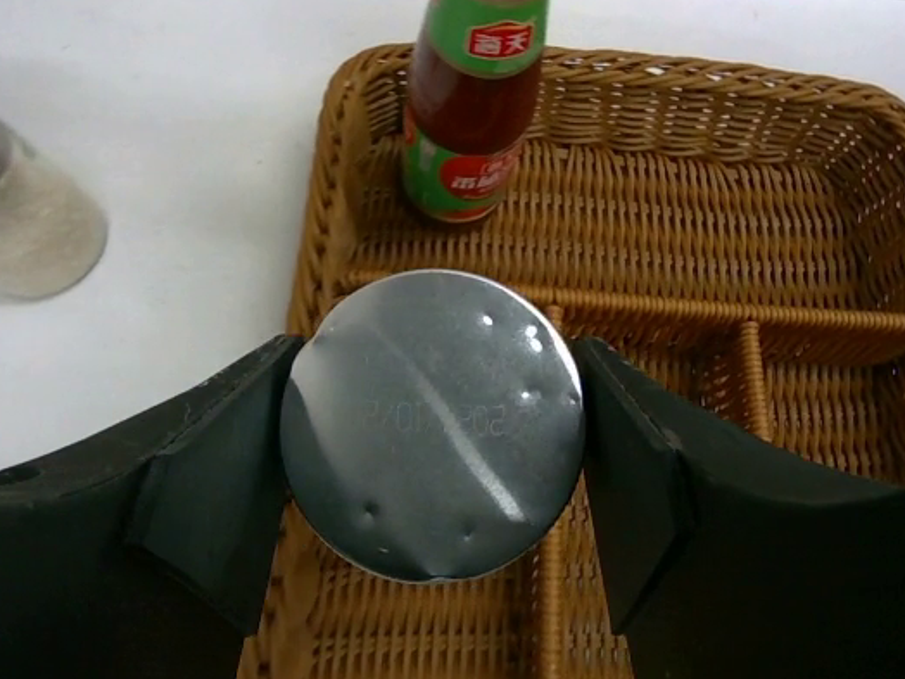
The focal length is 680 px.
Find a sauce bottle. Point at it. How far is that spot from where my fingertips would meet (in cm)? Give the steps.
Where the fingertips would meet: pixel (437, 352), depth ≈ 14.9 cm
Sauce bottle: pixel (480, 42), depth ≈ 21.4 cm
Forward = object depth − fingertip depth = 21.4 − 14.9 = 6.5 cm
Right of the fingertips ≈ 1.2 cm
Down from the fingertips ≈ -9.1 cm
Total distance = √(forward² + right² + down²) = √(6.5² + 1.2² + (-9.1)²) = 11.2 cm
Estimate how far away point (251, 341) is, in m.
0.323
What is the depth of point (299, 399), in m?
0.126
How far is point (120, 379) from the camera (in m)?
0.312
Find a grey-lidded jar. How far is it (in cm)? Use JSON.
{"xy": [0, 208], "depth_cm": 26.8}
